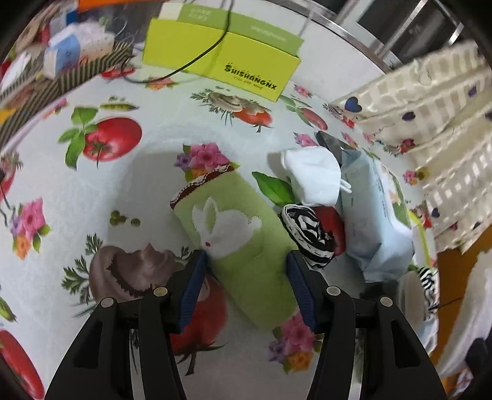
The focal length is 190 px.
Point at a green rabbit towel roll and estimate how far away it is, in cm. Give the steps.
Pixel: (226, 218)
Edge pixels: (212, 269), (281, 222)
Apparent size = √((281 - 212)² + (269 - 222)²) = 83 px
Actual size ≈ 5.5 cm
Distance = focal length · actual size / apparent size = 190 · 5.5 / 83 = 12.6 cm
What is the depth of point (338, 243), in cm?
18.6
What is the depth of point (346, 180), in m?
0.211
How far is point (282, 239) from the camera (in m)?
0.119
